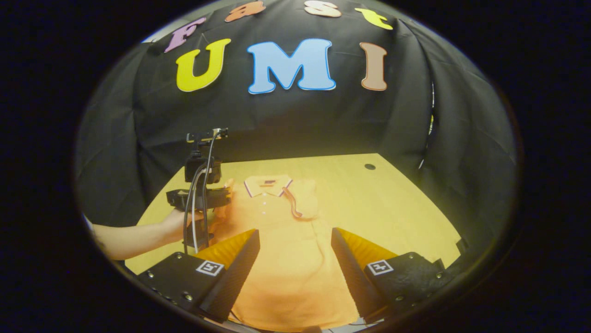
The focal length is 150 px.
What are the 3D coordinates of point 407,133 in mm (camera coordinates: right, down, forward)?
(601, -225, 602)

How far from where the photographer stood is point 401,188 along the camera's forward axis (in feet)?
1.557

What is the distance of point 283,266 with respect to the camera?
0.256m

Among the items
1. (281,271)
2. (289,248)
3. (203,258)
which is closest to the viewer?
(203,258)

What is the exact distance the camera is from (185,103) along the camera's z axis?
473mm

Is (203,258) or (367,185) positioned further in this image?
(367,185)

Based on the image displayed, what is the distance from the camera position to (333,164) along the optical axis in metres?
0.650

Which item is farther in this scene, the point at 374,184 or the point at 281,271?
the point at 374,184

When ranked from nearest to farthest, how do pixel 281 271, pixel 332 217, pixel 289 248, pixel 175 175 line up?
pixel 281 271, pixel 289 248, pixel 332 217, pixel 175 175

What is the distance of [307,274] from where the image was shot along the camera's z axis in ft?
0.775

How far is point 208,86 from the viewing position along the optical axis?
454mm

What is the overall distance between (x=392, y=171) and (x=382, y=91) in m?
0.436

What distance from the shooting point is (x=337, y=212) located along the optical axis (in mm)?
399

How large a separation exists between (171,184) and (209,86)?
20.73 inches

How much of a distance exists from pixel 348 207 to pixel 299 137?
401 millimetres

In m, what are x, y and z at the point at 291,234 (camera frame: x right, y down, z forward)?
(-0.013, 0.181, 0.338)

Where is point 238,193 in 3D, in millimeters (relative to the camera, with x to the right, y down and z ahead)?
(-194, 88, 471)

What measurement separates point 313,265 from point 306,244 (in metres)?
0.065

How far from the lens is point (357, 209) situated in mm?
406

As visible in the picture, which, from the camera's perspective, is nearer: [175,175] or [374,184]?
[374,184]

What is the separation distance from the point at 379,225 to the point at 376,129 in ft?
1.788

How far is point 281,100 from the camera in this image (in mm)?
535

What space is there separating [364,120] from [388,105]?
173 mm
